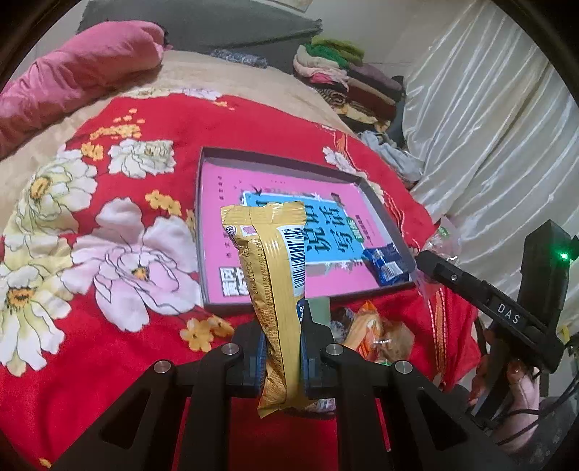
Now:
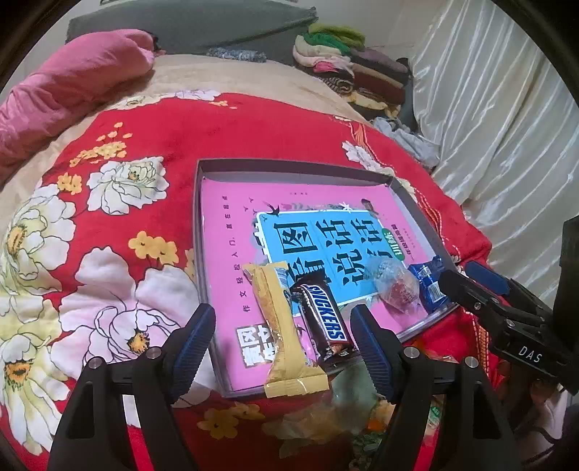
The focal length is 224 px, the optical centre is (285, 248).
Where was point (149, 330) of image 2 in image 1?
[151, 265]
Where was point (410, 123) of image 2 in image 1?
[397, 138]
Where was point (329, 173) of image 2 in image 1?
[305, 169]
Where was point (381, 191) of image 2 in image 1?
[350, 188]
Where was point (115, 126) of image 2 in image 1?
[129, 111]
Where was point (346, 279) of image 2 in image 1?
[309, 247]
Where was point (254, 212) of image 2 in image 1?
[241, 190]
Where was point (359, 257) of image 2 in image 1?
[322, 234]
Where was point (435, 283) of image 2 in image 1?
[389, 263]
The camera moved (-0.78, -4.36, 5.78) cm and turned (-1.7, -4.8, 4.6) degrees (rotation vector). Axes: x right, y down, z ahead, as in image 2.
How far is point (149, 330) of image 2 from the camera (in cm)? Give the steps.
Match in image 1: (151, 265)
Lens distortion: too large to triangulate
Estimated depth: about 14.2 cm
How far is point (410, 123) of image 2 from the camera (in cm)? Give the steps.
Match in image 1: (397, 138)
Lens distortion: too large to triangulate
Estimated depth: about 136.8 cm
